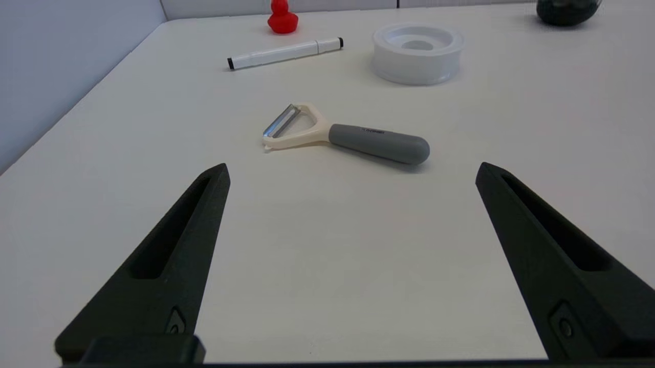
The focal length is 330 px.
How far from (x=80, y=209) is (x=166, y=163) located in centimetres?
7.2

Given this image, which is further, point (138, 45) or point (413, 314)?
point (138, 45)

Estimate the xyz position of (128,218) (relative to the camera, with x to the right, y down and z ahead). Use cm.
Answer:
(-15.1, 2.2, 24.3)

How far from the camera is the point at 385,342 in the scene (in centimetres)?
17.0

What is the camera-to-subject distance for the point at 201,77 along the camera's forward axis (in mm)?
412

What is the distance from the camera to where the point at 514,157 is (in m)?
0.273

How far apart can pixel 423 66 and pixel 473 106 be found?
0.227 feet

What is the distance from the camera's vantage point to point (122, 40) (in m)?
0.469

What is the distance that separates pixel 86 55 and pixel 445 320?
0.489 meters

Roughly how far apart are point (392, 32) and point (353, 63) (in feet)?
0.194

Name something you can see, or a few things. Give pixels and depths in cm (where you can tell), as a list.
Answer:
- white ring dish [417,52]
- black marker [285,52]: 43.4 cm
- grey-handled peeler [344,135]: 28.3 cm

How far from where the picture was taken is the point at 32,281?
0.681ft

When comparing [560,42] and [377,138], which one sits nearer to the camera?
[377,138]

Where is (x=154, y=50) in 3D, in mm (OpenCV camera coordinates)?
(-264, -205, 485)

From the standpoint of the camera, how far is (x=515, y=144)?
284mm

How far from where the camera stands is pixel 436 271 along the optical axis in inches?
7.84

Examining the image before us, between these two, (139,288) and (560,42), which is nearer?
(139,288)

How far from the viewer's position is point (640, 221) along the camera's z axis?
21.9 centimetres
